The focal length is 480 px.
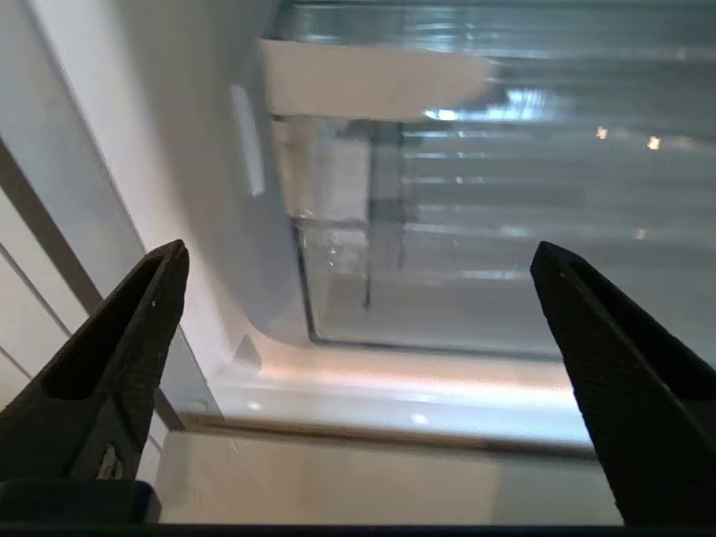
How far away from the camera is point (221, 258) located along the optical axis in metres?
0.191

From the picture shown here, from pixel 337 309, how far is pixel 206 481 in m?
0.107

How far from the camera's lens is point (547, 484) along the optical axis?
24.2 cm

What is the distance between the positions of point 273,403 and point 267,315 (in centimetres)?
5.8

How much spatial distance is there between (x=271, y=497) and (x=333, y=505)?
3.0 centimetres

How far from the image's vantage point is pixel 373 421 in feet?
0.827

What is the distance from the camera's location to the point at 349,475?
0.238 m

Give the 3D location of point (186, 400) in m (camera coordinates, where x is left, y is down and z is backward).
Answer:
(0.092, 0.070, -0.252)

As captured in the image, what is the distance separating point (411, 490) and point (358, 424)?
0.131 feet

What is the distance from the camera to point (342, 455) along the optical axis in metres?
0.243

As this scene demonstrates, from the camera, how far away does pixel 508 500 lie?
0.778 ft

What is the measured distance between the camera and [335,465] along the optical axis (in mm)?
240

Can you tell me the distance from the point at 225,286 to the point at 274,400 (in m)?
0.079

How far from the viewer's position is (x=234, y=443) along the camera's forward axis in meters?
0.243

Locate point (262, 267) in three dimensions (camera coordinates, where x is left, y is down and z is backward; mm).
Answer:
(42, -1, -207)

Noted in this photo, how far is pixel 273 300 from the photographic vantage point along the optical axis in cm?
21.6

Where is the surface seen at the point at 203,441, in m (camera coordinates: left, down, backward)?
(0.079, 0.088, -0.242)
